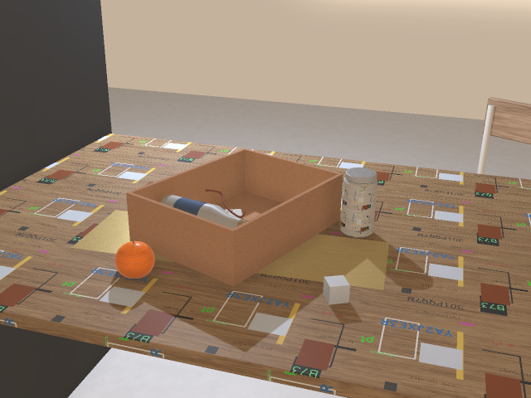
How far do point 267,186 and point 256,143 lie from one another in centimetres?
318.6

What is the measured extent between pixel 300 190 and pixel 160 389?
3.331 feet

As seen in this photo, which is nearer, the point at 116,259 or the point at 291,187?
the point at 116,259

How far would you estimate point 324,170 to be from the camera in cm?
144.8

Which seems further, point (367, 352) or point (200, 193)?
point (200, 193)

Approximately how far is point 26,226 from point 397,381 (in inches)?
36.42

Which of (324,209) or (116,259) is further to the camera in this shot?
(324,209)

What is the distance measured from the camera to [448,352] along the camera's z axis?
100.0 centimetres

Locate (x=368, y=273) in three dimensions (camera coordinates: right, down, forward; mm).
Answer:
(211, 151, 1238)

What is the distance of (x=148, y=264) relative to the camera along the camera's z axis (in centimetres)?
118.2

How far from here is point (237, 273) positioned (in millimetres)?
1180

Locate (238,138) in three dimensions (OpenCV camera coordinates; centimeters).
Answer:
(-21.5, -48.7, 484.7)

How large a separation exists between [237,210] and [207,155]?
52.9cm

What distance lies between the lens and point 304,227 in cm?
134.7

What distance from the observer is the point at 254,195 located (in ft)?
5.263

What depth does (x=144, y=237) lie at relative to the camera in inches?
51.51

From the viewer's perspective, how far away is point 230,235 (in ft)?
3.748
